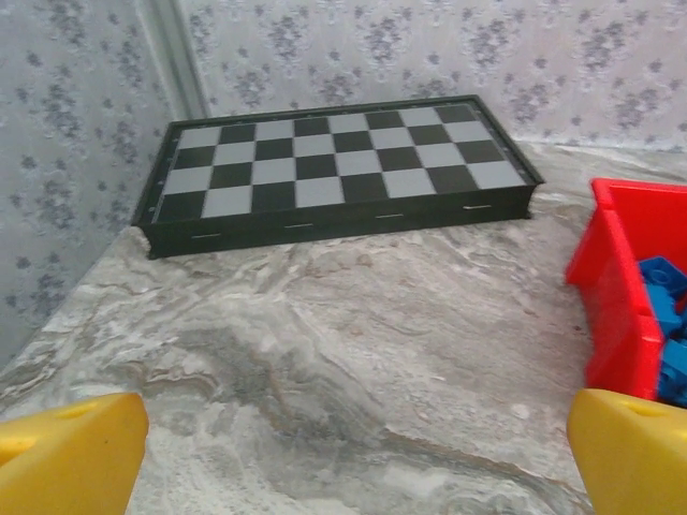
**Question:** What's the depth to the checkered board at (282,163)?
**Answer:** As far as I can tell, the checkered board is 15.9 inches from the camera.

**Question:** Can you confirm the checkered board lies to the right of the end effector? (Y/N)
**Answer:** N

